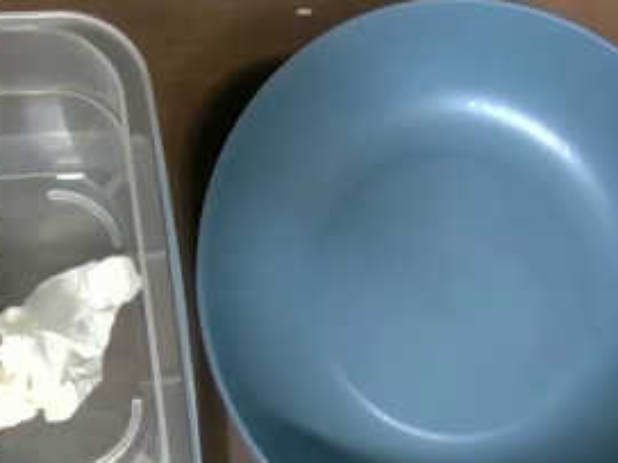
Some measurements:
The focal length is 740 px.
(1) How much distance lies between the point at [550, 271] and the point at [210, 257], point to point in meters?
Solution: 0.144 meters.
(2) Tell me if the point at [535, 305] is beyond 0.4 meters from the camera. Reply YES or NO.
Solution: NO.
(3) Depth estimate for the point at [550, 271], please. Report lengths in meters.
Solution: 0.300 meters.
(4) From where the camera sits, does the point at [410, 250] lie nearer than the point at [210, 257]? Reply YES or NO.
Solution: NO.
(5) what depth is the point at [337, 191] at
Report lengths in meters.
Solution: 0.293 meters.
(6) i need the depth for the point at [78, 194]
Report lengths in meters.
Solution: 0.276 meters.
